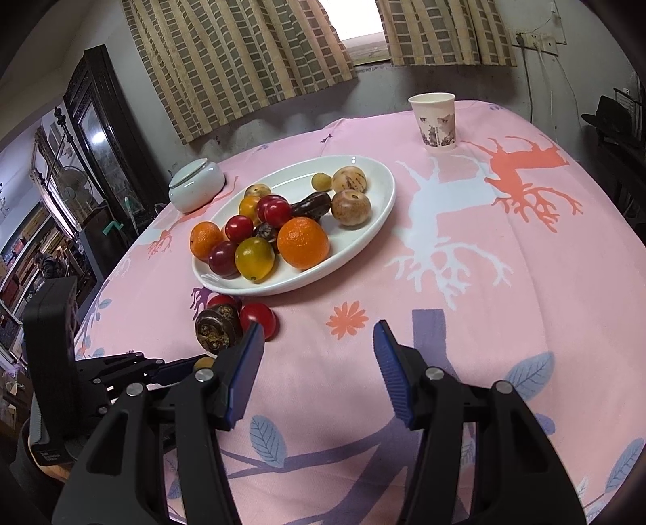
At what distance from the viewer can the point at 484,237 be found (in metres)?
0.185

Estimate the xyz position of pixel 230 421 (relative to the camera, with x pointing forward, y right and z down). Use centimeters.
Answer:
(6.3, -2.8, 4.9)

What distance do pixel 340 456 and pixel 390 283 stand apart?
13.7 cm

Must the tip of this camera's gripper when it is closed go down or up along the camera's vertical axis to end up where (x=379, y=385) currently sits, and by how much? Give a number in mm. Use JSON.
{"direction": "down", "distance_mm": 42}

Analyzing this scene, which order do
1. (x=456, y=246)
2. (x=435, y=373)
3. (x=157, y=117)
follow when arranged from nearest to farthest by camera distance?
(x=435, y=373)
(x=456, y=246)
(x=157, y=117)

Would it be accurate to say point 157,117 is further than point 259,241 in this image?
Yes

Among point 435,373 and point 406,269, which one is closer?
point 435,373

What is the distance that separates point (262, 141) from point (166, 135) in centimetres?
65.5

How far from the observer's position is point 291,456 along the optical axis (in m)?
0.126

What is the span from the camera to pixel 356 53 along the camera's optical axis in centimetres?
69.9

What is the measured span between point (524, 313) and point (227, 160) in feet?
2.577

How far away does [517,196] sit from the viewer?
0.629 ft

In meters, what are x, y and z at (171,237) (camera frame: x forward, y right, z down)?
(0.438, -0.300, -0.054)

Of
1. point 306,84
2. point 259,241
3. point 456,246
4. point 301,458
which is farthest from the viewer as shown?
point 306,84

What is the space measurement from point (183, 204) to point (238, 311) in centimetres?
38.2

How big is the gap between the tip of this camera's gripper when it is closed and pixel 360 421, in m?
0.067

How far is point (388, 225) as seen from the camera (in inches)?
9.72

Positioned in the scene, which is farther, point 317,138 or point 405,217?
point 317,138

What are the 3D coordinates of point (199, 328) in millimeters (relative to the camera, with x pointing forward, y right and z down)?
(190, -103, 55)

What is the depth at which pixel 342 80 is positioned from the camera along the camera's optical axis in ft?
2.468

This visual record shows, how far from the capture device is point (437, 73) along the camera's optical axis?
0.662 m

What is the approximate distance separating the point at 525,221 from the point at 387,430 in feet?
0.695

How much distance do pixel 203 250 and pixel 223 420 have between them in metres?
0.234

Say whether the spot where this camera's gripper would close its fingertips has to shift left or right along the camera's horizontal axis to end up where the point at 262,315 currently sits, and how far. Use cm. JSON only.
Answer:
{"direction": "left", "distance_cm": 4.7}

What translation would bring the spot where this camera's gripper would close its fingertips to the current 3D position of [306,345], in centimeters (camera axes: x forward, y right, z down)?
(5.6, -1.2, 2.7)

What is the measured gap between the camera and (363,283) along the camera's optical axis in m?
0.209

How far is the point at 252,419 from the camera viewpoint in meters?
0.153
